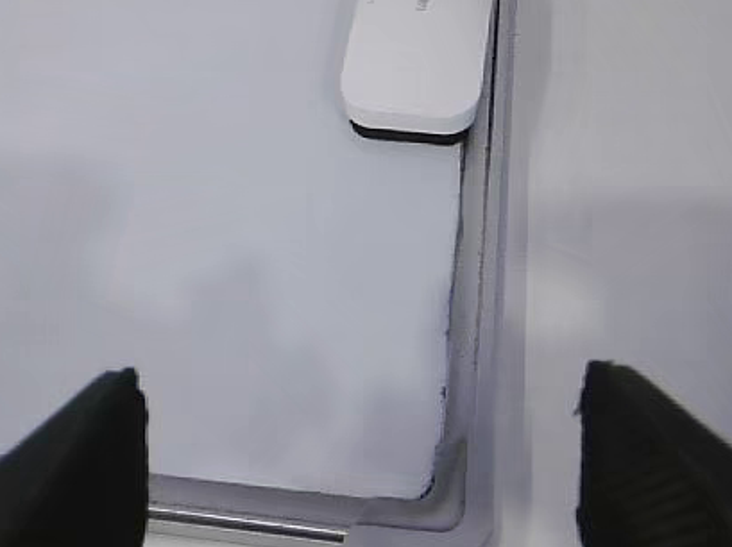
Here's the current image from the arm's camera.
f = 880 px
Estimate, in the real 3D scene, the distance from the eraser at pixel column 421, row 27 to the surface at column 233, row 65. 9.4cm
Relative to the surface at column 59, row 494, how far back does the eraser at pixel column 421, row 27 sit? 29.8cm
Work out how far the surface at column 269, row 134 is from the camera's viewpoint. 39.1cm
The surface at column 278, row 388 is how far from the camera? 32.2cm
